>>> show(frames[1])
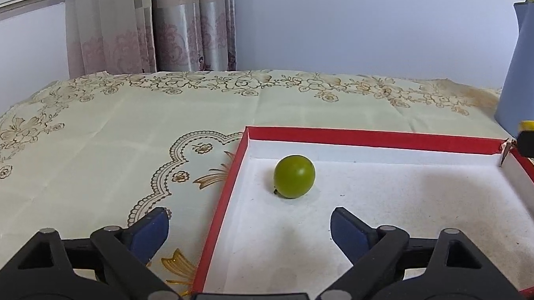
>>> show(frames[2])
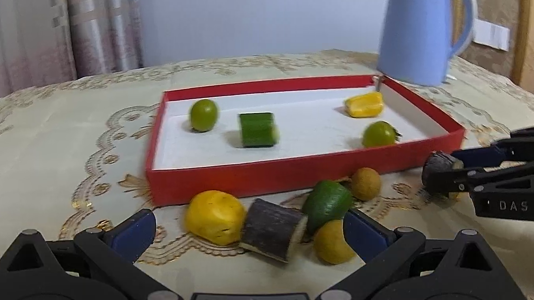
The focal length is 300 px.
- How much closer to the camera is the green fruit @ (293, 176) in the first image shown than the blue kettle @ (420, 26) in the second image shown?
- 0.230 m
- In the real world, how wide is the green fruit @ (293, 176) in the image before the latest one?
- About 0.034 m
